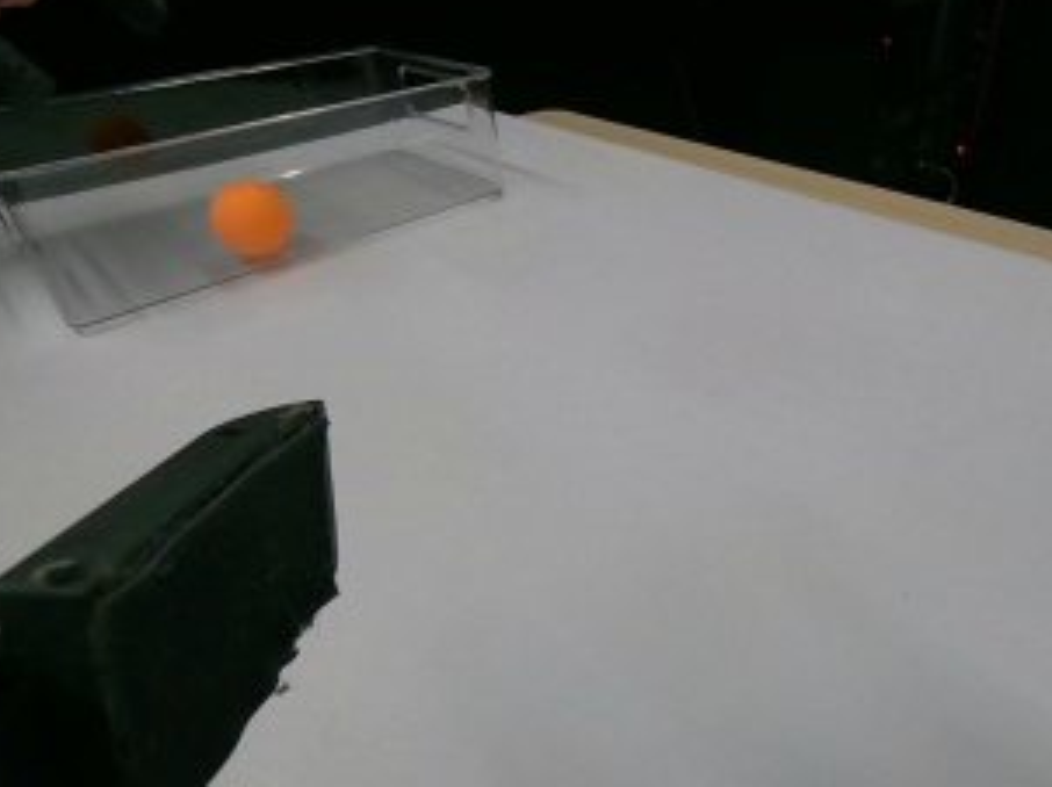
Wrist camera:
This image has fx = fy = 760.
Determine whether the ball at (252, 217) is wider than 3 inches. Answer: no
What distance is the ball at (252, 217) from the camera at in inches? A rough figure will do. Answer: 15 inches
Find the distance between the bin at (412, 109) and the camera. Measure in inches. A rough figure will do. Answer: 17 inches
